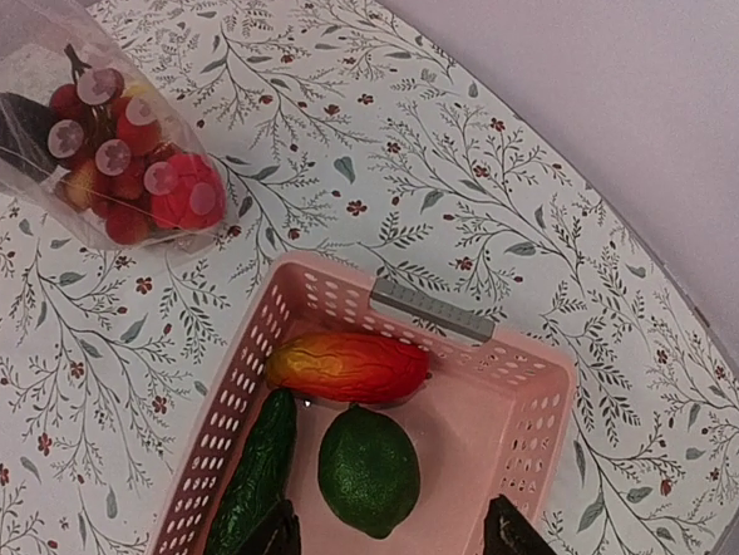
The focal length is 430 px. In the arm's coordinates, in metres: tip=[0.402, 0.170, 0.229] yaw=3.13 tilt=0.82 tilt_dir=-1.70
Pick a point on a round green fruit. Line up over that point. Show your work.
Round green fruit: at (368, 468)
Spot straight below the gripper: (357, 480)
Gap right in the picture ≈ 0.007 m
Gap up in the picture ≈ 0.007 m
Picture right, in the arm's axes = (cos(yaw), sin(yaw)) = (cos(3.13), sin(3.13)) = (-1.000, 0.012)
Picture up, in the arm's axes = (-sin(yaw), cos(yaw)) = (-0.012, -1.000)
Move = gap right × picture right + gap up × picture up = 0.007 × (-1.000, 0.012) + 0.007 × (-0.012, -1.000) = (-0.007, -0.007) m
Target = tip + move = (0.402, 0.170) + (-0.007, -0.007) = (0.395, 0.163) m
Distance to move = √((-0.007)² + (-0.007)²) = 0.010 m
Lined up to begin with (within 0.02 m)? 0.010 < 0.02, so yes
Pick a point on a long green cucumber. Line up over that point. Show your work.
Long green cucumber: at (250, 482)
Spot straight below the gripper: (357, 480)
Gap right in the picture ≈ -0.069 m
Gap up in the picture ≈ -0.004 m
Picture right, in the arm's axes = (cos(yaw), sin(yaw)) = (cos(3.13), sin(3.13)) = (-1.000, 0.012)
Picture up, in the arm's axes = (-sin(yaw), cos(yaw)) = (-0.012, -1.000)
Move = gap right × picture right + gap up × picture up = -0.069 × (-1.000, 0.012) + (-0.004) × (-0.012, -1.000) = (0.069, 0.003) m
Target = tip + move = (0.402, 0.170) + (0.069, 0.003) = (0.471, 0.173) m
Distance to move = √(0.069² + 0.003²) = 0.069 m
Lined up to begin with (within 0.02 m)? 0.069 ≥ 0.02, so no
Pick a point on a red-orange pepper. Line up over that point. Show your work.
Red-orange pepper: at (348, 366)
Spot straight below the gripper: (357, 480)
Gap right in the picture ≈ -0.005 m
Gap up in the picture ≈ 0.074 m
Picture right, in the arm's axes = (cos(yaw), sin(yaw)) = (cos(3.13), sin(3.13)) = (-1.000, 0.012)
Picture up, in the arm's axes = (-sin(yaw), cos(yaw)) = (-0.012, -1.000)
Move = gap right × picture right + gap up × picture up = -0.005 × (-1.000, 0.012) + 0.074 × (-0.012, -1.000) = (0.004, -0.074) m
Target = tip + move = (0.402, 0.170) + (0.004, -0.074) = (0.406, 0.096) m
Distance to move = √(0.004² + (-0.074)²) = 0.074 m
Lined up to begin with (within 0.02 m)? 0.074 ≥ 0.02, so no
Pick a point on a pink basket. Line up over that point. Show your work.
Pink basket: at (533, 413)
Spot straight below the gripper: (357, 480)
Gap right in the picture ≈ 0.127 m
Gap up in the picture ≈ 0.038 m
Picture right, in the arm's axes = (cos(yaw), sin(yaw)) = (cos(3.13), sin(3.13)) = (-1.000, 0.012)
Picture up, in the arm's axes = (-sin(yaw), cos(yaw)) = (-0.012, -1.000)
Move = gap right × picture right + gap up × picture up = 0.127 × (-1.000, 0.012) + 0.038 × (-0.012, -1.000) = (-0.127, -0.036) m
Target = tip + move = (0.402, 0.170) + (-0.127, -0.036) = (0.275, 0.134) m
Distance to move = √((-0.127)² + (-0.036)²) = 0.132 m
Lined up to begin with (within 0.02 m)? 0.132 ≥ 0.02, so no
